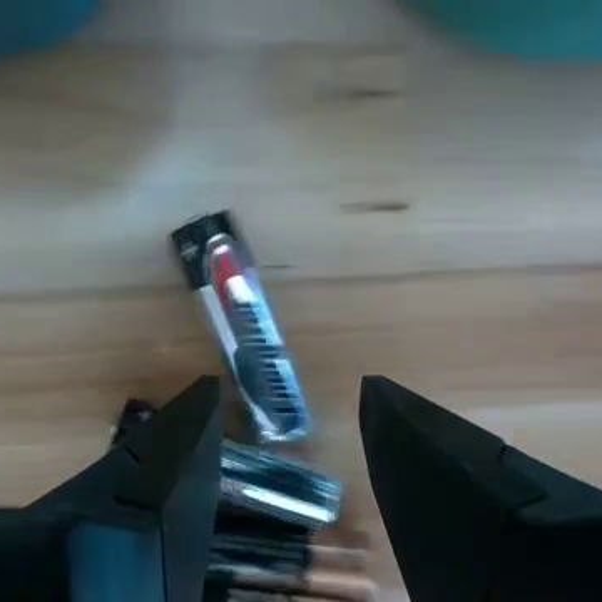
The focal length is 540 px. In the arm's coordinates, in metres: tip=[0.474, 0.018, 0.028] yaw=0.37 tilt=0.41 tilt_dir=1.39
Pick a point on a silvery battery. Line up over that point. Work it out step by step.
Silvery battery: pixel (248, 330)
Where the gripper would land: (278, 396)
Gap right in the picture ≈ -0.006 m
Gap up in the picture ≈ 0.014 m
Picture right, in the arm's axes = (cos(yaw), sin(yaw)) = (cos(0.37), sin(0.37)) = (0.932, 0.362)
Picture up, in the arm's axes = (-sin(yaw), cos(yaw)) = (-0.362, 0.932)
Move = gap right * picture right + gap up * picture up = -0.006 * (0.932, 0.362) + 0.014 * (-0.362, 0.932) = (-0.011, 0.011) m
Target = tip + move = (0.474, 0.018) + (-0.011, 0.011) = (0.463, 0.029) m
Length of the move = sqrt((-0.011)^2 + 0.011^2) = 0.016 m
Lined up before the move (within 0.02 m)? 0.016 < 0.02, so yes
